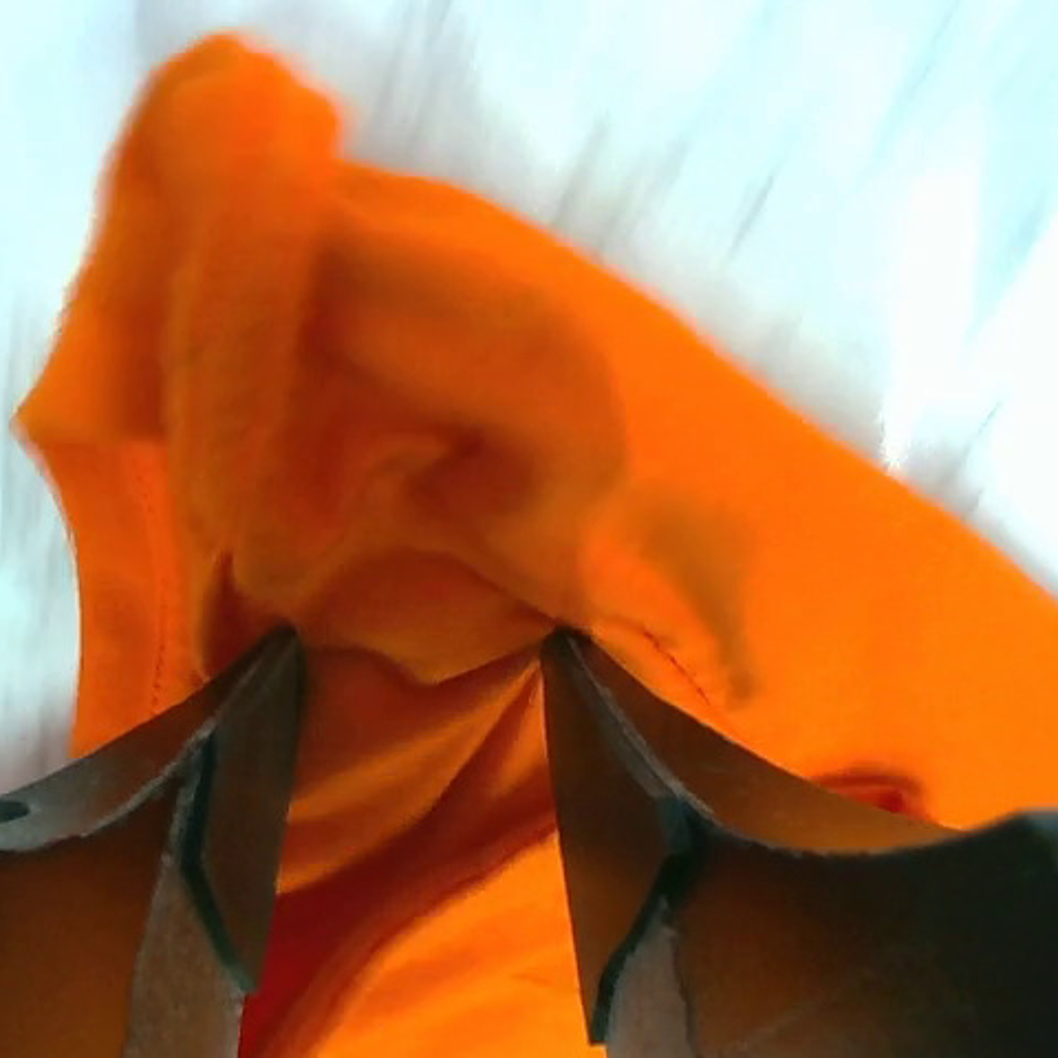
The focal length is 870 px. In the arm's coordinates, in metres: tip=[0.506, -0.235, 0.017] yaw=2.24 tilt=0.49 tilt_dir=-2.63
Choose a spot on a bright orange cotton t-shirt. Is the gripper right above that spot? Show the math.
Bright orange cotton t-shirt: pixel (342, 406)
Spot straight below the gripper: (417, 640)
Gap right in the picture ≈ -0.011 m
Gap up in the picture ≈ 0.043 m
Picture right, in the arm's axes = (cos(yaw), sin(yaw)) = (cos(2.24), sin(2.24)) = (-0.620, 0.784)
Picture up, in the arm's axes = (-sin(yaw), cos(yaw)) = (-0.784, -0.620)
Move = gap right · picture right + gap up · picture up = -0.011 · (-0.620, 0.784) + 0.043 · (-0.784, -0.620) = (-0.027, -0.035) m
Target = tip + move = (0.506, -0.235) + (-0.027, -0.035) = (0.479, -0.270) m
Distance to move = √((-0.027)² + (-0.035)²) = 0.044 m
Lined up (within 0.02 m)? 0.044 ≥ 0.02, so no
